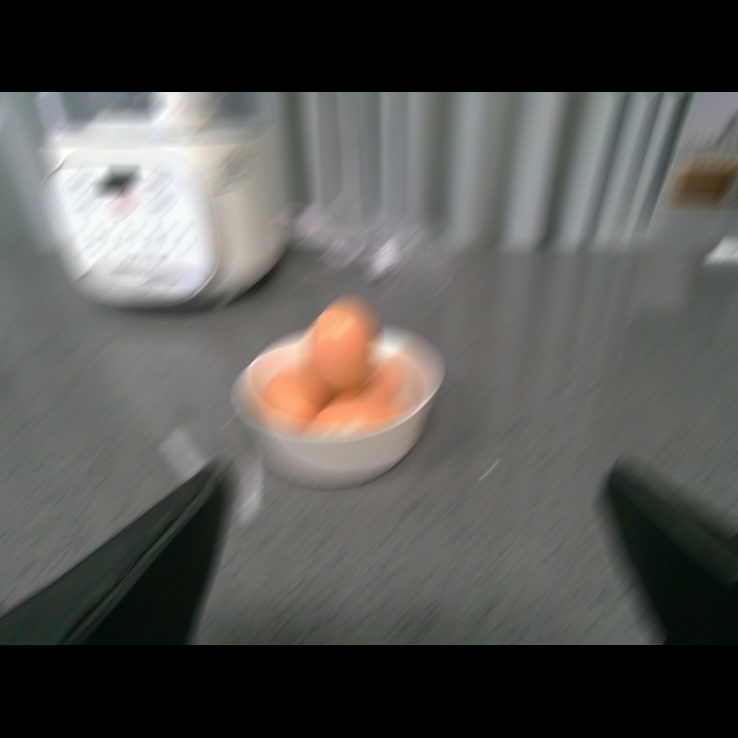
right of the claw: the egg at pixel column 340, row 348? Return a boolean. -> false
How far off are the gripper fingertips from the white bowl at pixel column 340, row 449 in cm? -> around 13.9 centimetres
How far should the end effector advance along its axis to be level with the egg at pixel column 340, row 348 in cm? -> around 15.4 centimetres
